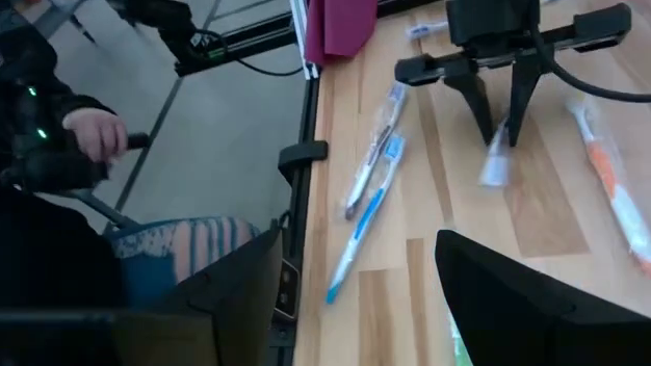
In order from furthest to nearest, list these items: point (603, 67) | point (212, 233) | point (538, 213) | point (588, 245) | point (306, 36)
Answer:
point (212, 233)
point (306, 36)
point (603, 67)
point (538, 213)
point (588, 245)

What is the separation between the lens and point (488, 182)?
30.4cm

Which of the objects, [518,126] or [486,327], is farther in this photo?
[518,126]

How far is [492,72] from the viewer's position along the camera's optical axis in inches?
14.91

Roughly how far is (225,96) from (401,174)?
78.62 inches

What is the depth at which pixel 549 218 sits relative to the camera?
10.58 inches

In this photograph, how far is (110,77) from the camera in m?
2.936

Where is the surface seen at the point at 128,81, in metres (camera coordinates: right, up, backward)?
(-1.609, 0.828, -2.757)

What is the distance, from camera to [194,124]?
6.759 ft

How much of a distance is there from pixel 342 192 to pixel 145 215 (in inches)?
66.00

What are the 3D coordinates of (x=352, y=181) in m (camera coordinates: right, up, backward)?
(0.028, 0.002, -0.357)

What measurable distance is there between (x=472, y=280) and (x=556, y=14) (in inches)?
17.82

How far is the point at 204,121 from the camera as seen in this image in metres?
2.053

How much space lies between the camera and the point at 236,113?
198.5cm

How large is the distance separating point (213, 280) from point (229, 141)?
1864 millimetres

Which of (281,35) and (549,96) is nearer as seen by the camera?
(549,96)

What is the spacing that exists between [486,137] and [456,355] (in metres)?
0.197

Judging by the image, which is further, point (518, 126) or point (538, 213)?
point (518, 126)

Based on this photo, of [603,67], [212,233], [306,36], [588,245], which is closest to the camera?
[588,245]

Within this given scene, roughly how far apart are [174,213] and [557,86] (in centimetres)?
166.8

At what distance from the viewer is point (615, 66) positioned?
1.078ft

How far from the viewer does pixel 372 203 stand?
32.7cm

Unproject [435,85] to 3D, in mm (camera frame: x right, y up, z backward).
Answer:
(129, 114, -396)
